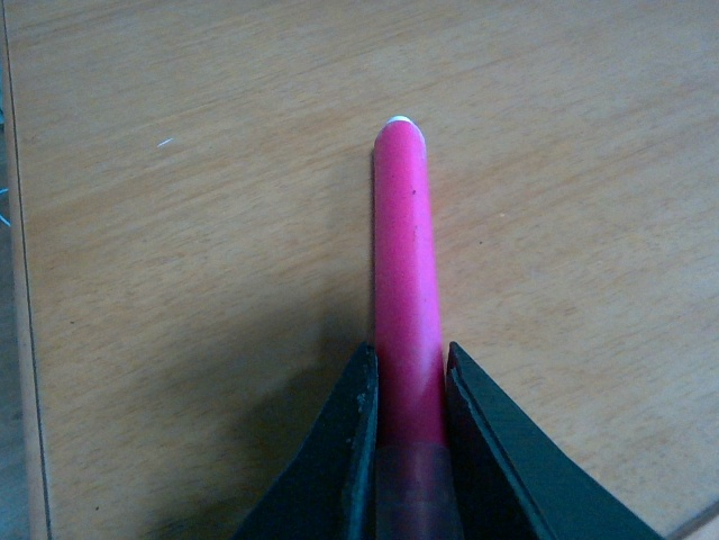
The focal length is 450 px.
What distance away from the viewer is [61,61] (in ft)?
0.627

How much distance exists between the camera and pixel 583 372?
109 millimetres

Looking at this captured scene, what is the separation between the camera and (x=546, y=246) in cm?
12.8

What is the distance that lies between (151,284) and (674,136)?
174mm

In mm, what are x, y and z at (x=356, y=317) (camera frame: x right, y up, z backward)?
(-1, -11, -120)

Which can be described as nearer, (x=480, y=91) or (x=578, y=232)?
(x=578, y=232)

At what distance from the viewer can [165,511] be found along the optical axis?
3.84 inches

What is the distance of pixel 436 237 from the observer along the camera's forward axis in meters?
0.132

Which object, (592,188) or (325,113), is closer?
(592,188)

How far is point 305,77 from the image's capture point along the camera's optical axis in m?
0.177

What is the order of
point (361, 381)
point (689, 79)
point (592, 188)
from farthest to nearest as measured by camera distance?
point (689, 79) → point (592, 188) → point (361, 381)

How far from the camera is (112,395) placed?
0.364 feet

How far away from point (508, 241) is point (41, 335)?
0.437ft

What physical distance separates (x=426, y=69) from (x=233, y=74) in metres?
0.078

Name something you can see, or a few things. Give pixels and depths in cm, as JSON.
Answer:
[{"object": "pink marker", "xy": [404, 271], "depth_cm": 10.7}]

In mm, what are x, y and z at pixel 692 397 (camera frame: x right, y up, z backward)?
(79, -29, -105)

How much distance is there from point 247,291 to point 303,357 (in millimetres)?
26

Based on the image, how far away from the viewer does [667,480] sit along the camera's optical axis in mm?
96
